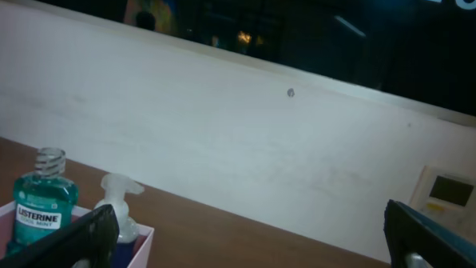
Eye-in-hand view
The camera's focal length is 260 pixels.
Would moving the gripper 10 centimeters in its pointing direction leave it still before the teal mouthwash bottle?
a: No
b: Yes
Answer: b: Yes
Which way to the teal mouthwash bottle from the tool tip, left or right?
a: right
b: left
Answer: b: left
